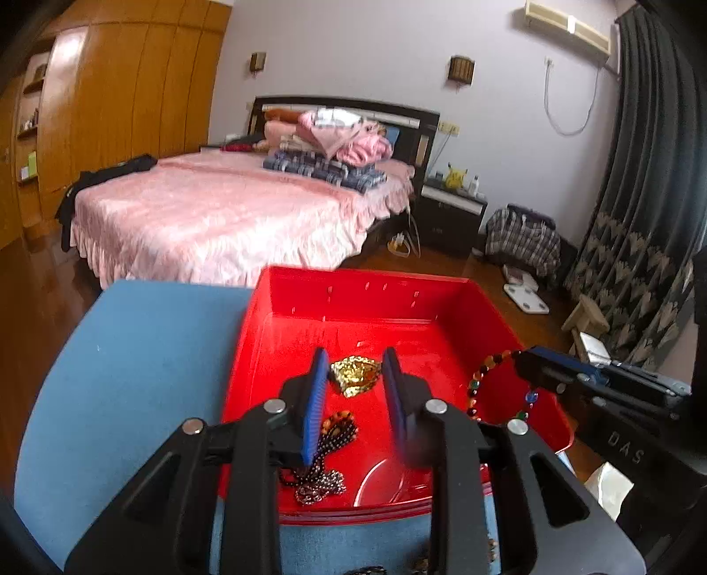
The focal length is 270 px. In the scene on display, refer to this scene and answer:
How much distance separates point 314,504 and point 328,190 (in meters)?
1.132

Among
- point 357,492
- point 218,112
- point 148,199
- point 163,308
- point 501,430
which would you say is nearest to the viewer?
point 501,430

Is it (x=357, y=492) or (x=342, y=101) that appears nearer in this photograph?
(x=357, y=492)

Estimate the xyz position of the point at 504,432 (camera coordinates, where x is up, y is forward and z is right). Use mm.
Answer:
(-39, 59, 41)

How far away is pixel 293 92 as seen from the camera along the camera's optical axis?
2165mm

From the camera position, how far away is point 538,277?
183.3 cm

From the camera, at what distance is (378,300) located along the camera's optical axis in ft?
1.024

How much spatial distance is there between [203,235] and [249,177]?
0.688 metres

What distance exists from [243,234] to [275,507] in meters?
0.652

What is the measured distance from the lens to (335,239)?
3.413 ft

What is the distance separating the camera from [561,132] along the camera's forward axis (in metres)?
1.447

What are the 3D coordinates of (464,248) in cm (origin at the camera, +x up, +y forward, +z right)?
(30.9, 187.9, 79.6)

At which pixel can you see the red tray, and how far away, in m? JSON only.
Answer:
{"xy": [495, 314], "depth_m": 0.264}

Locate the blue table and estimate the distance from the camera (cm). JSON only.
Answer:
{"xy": [132, 362], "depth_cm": 20.1}

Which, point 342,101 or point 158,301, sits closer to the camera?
point 158,301

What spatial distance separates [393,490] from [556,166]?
2.469 meters

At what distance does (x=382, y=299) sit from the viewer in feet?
1.023

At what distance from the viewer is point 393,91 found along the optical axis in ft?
6.120

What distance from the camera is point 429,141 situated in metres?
1.933
